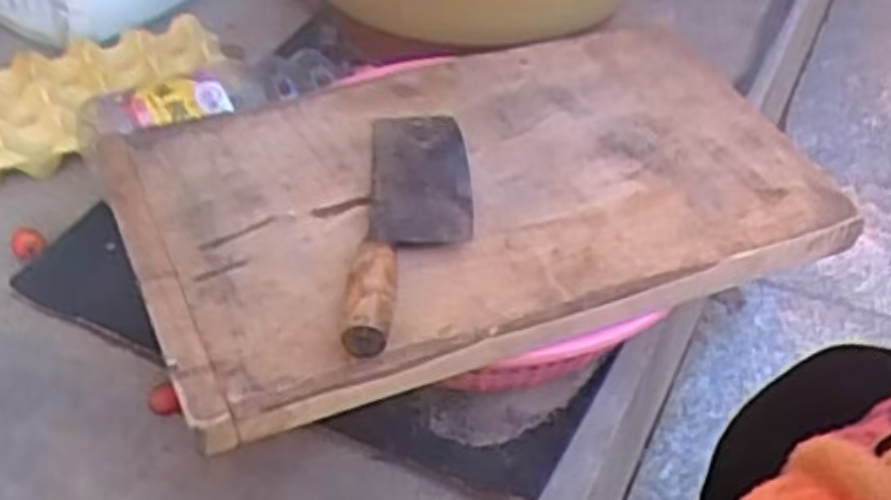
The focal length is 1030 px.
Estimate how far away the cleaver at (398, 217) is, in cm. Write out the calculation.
Opposite edges: (416, 116), (376, 356)
Physical size ≈ 14.7 cm
Size in pixels = √((416 − 376)² + (356 − 116)²) = 243 px
Distance = focal length × physical size / size in pixels = 1030 × 14.7 / 243 = 62.3 cm
